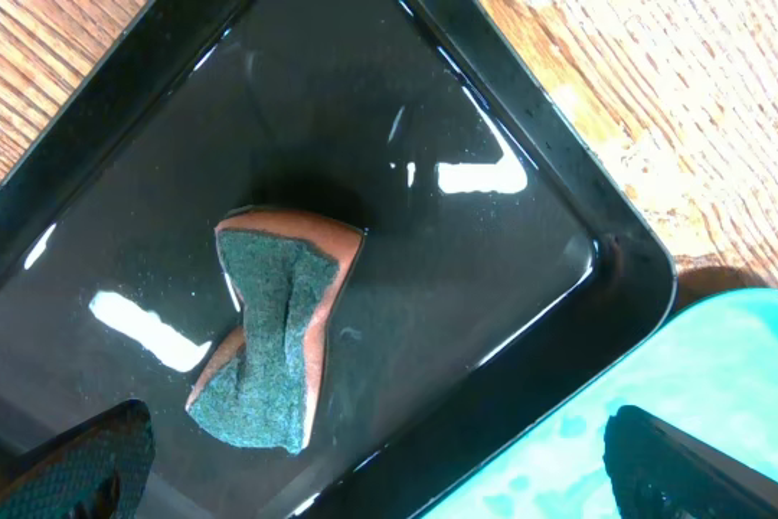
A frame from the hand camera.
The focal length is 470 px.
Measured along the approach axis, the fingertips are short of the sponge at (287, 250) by 7.4 cm.
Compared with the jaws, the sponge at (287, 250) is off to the left.
